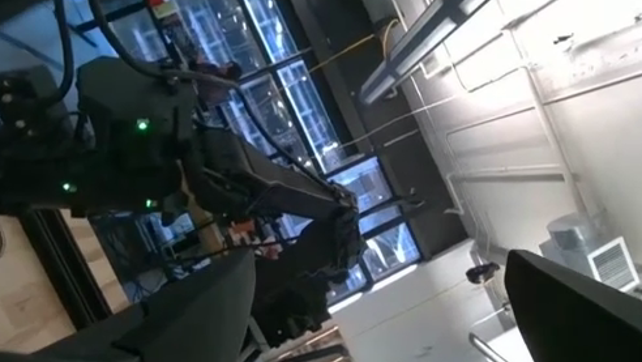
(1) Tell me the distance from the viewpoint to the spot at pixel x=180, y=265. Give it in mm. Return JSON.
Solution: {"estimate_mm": 2942}
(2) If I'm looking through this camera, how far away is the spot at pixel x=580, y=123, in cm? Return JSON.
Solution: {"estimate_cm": 263.3}
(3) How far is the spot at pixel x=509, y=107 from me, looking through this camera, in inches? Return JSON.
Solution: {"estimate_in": 128.1}
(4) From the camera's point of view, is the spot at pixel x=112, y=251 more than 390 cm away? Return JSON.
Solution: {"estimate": false}
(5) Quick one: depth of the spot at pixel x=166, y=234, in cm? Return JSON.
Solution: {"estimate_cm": 305.1}
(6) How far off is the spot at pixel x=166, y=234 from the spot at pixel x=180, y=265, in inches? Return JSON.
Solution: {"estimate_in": 10.4}
